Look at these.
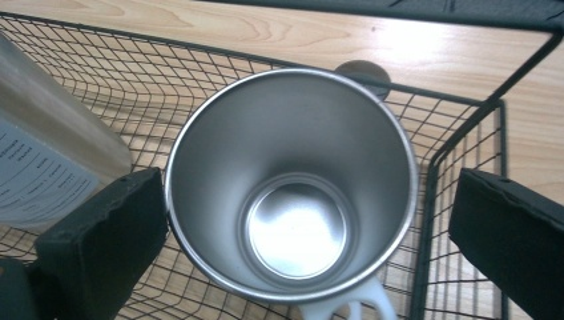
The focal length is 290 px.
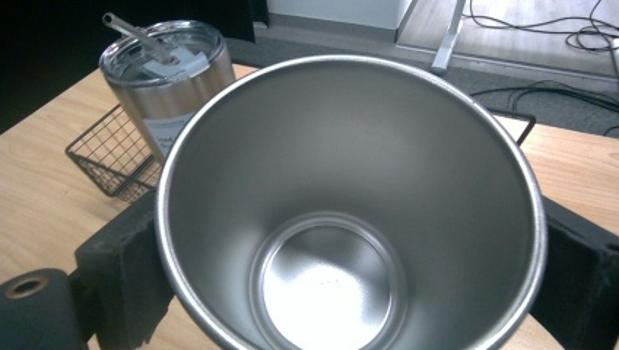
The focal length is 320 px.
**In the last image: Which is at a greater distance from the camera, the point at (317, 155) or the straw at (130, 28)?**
the straw at (130, 28)

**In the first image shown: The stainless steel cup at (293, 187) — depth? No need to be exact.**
approximately 5 inches

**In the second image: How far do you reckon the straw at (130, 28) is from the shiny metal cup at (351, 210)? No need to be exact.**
approximately 7 inches

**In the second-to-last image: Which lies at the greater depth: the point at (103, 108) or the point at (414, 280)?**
the point at (103, 108)

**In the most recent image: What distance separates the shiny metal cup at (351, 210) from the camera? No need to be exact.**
approximately 4 inches

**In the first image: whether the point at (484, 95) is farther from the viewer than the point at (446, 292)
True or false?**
true

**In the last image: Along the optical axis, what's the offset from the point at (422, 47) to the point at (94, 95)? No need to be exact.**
approximately -45 inches

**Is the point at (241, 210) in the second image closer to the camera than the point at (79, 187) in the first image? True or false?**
true

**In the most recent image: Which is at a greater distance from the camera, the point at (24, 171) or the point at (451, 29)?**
the point at (451, 29)

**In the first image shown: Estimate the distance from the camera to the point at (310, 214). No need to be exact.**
approximately 5 inches

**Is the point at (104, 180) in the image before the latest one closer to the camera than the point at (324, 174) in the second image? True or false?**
false

